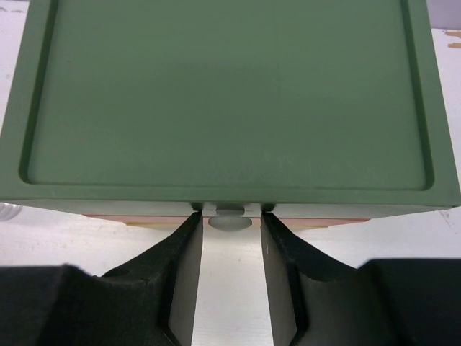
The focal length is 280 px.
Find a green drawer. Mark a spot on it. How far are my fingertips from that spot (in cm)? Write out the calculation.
Where the fingertips would meet: at (230, 219), depth ≈ 14.9 cm
Green drawer: at (298, 108), depth ≈ 11.8 cm
Forward = object depth - fingertip depth = 11.8 - 14.9 = -3.1 cm
Right of the fingertips ≈ 2.9 cm
Down from the fingertips ≈ -5.1 cm
Distance = √(forward² + right² + down²) = √((-3.1)² + 2.9² + (-5.1)²) = 6.6 cm
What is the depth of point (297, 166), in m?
0.113
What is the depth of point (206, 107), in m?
0.117
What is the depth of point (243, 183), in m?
0.111
